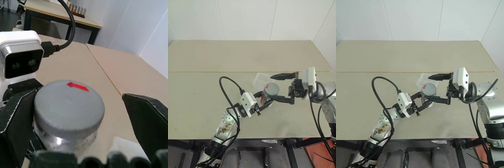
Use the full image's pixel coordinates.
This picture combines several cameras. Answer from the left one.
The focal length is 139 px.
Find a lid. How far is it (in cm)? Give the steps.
Position in the image: (69, 101)
Opposite edges: (35, 109), (104, 109)
Size in pixels = 104 − 35 = 69 px
Physical size ≈ 4.6 cm
Depth = focal length × physical size ÷ size in pixels = 139 × 4.6 ÷ 69 = 9.3 cm
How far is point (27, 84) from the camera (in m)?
0.167
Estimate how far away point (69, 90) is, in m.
0.098
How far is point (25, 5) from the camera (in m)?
1.121
